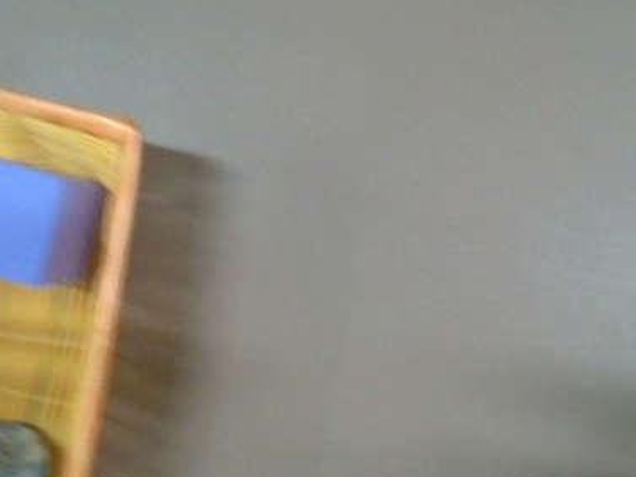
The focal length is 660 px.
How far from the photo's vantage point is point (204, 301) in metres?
0.418

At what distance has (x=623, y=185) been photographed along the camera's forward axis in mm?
398

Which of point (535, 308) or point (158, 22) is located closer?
point (535, 308)

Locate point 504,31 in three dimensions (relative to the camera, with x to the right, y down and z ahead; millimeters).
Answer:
(117, -129, 408)

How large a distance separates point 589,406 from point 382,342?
0.136m

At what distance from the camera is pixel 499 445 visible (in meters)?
0.399

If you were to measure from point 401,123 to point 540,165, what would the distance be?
3.57 inches

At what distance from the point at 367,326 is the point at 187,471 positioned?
0.146 metres

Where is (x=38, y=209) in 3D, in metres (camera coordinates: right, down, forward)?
(-0.147, -0.015, 0.359)

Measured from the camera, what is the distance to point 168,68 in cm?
42.7

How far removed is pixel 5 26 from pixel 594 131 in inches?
14.83

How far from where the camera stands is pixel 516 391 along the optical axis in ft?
1.311

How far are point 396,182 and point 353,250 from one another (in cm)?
5.0

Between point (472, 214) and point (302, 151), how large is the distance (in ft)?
0.370

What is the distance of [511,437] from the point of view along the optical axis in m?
0.399

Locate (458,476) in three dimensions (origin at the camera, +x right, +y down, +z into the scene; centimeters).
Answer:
(8.9, 15.0, 40.1)

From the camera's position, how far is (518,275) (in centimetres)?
40.2

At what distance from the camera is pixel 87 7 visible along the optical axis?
0.434 m

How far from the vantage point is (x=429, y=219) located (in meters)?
0.408
